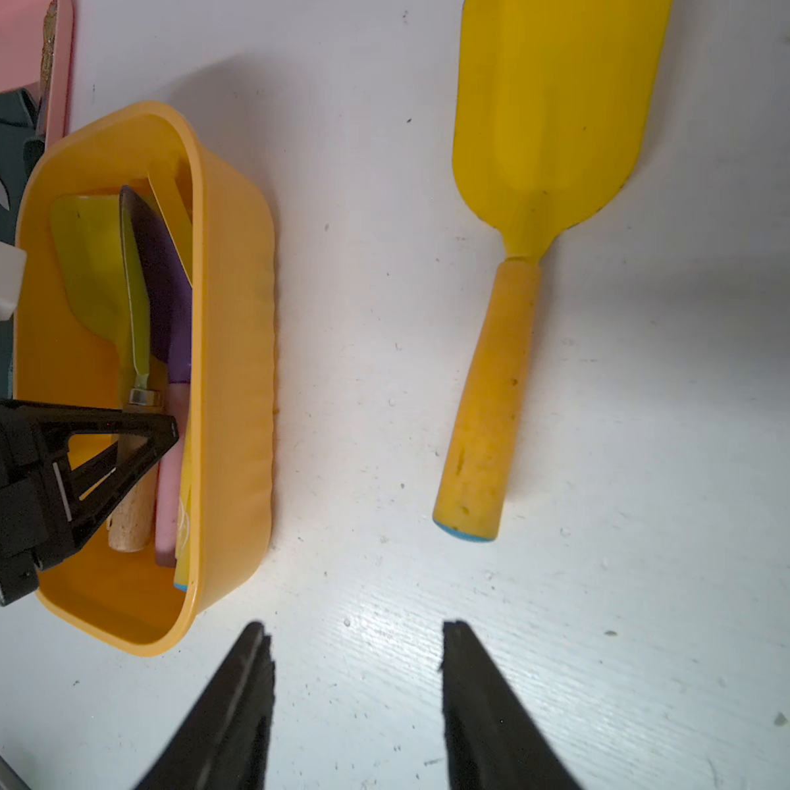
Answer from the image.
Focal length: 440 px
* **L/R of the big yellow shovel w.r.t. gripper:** Right.
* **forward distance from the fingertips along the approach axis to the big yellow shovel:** 13.8 cm.
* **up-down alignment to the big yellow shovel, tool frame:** Up 11.7 cm.
